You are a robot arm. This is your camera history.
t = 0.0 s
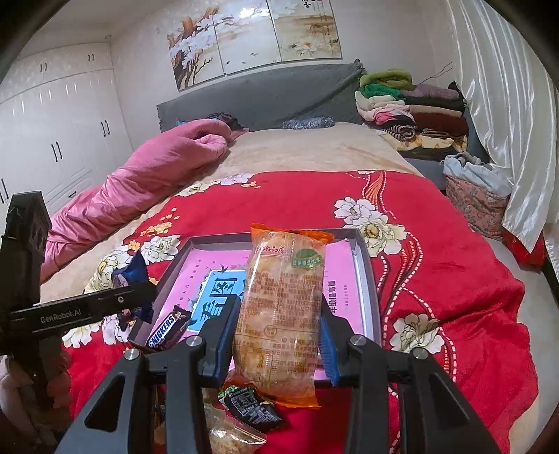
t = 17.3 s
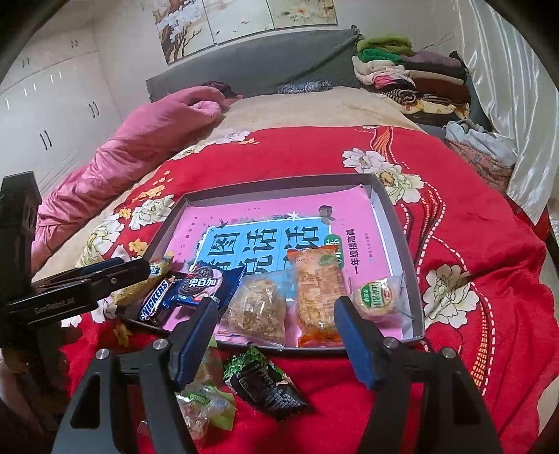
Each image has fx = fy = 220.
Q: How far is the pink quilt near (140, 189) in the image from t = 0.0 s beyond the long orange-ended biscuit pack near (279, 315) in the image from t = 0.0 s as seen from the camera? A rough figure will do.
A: Roughly 558 mm
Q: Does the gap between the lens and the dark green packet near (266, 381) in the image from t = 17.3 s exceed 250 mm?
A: No
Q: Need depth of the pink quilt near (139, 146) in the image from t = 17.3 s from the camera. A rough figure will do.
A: Roughly 574 mm
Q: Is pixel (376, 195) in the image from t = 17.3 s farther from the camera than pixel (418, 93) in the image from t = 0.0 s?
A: No
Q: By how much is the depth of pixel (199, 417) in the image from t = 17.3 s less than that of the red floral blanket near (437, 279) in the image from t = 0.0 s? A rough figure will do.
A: 110 mm
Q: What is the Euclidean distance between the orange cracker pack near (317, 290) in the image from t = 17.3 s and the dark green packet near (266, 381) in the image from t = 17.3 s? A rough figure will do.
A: Roughly 81 mm
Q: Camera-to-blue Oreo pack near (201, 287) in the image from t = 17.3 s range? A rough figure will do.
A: Roughly 196 mm
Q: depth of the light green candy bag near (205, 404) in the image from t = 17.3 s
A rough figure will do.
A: Roughly 117 mm
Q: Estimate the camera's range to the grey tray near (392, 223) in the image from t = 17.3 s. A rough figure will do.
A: Roughly 211 mm
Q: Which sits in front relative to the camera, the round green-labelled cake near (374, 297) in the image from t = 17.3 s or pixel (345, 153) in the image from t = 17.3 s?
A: The round green-labelled cake near (374, 297) in the image from t = 17.3 s
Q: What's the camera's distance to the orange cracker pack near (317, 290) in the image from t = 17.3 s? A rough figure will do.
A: Roughly 169 mm
